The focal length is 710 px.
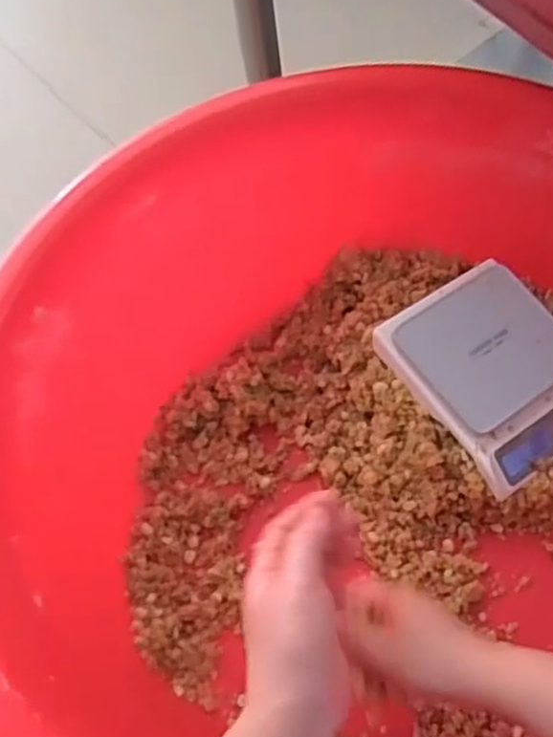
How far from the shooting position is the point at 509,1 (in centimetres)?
52.8

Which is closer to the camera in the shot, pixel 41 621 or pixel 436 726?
pixel 41 621

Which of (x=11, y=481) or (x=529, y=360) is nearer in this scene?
(x=11, y=481)

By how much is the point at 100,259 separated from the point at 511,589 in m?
0.43

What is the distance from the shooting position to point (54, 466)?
0.55m

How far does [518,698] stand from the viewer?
1.249ft

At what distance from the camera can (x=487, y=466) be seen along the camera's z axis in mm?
576

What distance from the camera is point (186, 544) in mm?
618

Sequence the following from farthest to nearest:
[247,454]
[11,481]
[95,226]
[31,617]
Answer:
[247,454] > [95,226] > [11,481] > [31,617]

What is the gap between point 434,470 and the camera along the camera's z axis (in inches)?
23.35

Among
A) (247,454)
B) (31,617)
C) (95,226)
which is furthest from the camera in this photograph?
(247,454)

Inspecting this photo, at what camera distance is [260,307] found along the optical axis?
2.308ft

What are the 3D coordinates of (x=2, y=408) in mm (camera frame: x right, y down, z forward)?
(-183, 31, 506)

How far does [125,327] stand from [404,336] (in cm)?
23.1

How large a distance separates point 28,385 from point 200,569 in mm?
206

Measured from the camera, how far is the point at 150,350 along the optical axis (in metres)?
0.65

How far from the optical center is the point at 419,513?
0.60 m

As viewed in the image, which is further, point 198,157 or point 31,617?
point 198,157

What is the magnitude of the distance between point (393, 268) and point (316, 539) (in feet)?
1.20

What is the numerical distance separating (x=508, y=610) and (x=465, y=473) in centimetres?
12.9

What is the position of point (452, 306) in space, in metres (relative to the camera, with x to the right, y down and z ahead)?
(0.154, -0.053, 0.617)

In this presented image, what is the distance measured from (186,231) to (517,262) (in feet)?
1.01

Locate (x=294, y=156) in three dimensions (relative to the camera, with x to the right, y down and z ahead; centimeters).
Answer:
(1.8, -17.5, 63.6)
